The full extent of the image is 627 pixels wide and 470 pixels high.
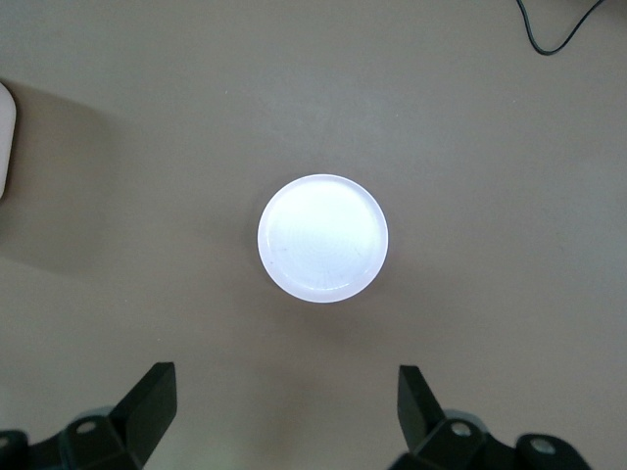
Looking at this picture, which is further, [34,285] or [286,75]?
[34,285]

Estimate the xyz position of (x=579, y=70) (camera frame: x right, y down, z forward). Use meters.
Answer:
(0.357, -0.226, 0.509)

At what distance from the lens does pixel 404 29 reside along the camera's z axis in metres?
0.51

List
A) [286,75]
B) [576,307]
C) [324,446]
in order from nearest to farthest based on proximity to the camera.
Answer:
[286,75]
[576,307]
[324,446]

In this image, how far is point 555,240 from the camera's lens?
1.791ft

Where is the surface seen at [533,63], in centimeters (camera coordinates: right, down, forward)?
(29.5, -23.6, 51.0)

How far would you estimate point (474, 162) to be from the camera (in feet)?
1.75

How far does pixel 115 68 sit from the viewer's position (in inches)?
20.91

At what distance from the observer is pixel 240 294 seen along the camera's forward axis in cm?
57.6

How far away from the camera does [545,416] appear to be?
0.59 m

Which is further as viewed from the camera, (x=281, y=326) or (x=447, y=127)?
(x=281, y=326)

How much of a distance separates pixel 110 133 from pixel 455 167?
0.50 m

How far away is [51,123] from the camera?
1.792ft

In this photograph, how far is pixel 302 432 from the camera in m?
0.61

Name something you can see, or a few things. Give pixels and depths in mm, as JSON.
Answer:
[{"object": "pale round plate", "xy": [321, 238], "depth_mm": 555}]

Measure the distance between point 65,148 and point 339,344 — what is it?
501mm

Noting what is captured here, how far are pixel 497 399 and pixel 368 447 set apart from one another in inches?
8.53

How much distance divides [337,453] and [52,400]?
47.5cm
